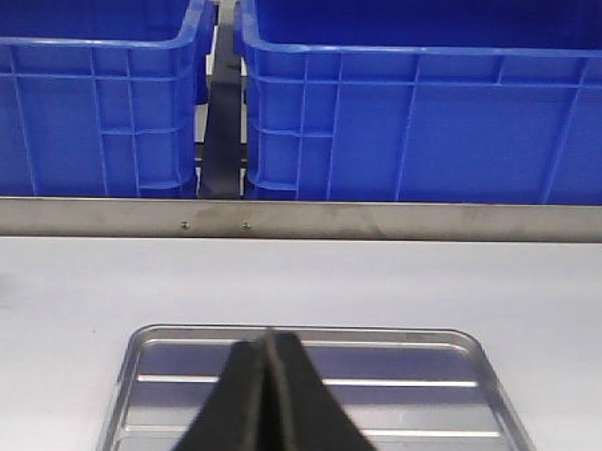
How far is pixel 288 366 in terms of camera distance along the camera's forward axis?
0.10 metres

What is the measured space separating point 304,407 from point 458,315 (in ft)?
1.40

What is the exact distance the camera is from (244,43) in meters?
0.52

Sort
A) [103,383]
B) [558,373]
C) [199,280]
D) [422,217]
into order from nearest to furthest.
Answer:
[103,383] → [558,373] → [199,280] → [422,217]

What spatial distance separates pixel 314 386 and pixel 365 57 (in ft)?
1.48

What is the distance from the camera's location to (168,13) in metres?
0.78

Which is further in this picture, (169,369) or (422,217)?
(422,217)

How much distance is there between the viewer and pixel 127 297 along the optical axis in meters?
0.50

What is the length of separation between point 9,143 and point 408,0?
0.48 m

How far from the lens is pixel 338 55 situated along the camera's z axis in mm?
515

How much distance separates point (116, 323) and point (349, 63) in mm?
269

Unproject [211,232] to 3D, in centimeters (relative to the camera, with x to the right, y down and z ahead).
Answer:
(-8.3, 0.6, 59.8)

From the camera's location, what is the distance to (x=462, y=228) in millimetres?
609

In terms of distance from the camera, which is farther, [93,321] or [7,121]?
[7,121]

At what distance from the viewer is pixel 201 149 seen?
2.173 feet

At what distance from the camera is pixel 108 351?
0.44m

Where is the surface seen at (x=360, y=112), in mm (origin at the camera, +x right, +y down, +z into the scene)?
(49, -95, 547)

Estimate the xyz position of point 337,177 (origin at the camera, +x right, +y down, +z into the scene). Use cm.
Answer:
(3.3, -4.3, 58.3)

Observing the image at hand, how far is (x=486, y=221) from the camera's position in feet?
1.99

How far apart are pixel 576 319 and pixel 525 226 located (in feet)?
0.42

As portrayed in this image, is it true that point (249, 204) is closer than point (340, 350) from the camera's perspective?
No

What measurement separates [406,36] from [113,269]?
0.47m

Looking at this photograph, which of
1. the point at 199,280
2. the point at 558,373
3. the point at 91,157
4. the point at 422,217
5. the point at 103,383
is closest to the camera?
the point at 103,383
